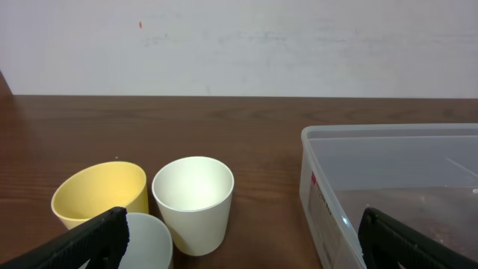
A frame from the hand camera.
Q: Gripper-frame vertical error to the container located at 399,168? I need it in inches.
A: For the arm to point straight at the container located at 399,168, its up/down shift in the end effector's frame is 4.5 in down.
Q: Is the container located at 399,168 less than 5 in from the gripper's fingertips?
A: nope
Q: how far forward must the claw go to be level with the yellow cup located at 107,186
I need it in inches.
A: 5.4 in.
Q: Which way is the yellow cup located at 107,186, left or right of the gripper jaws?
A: It's left for the yellow cup located at 107,186.
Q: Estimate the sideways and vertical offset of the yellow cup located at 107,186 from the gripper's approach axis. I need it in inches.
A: Move 5.6 in to the left and 3.6 in down.
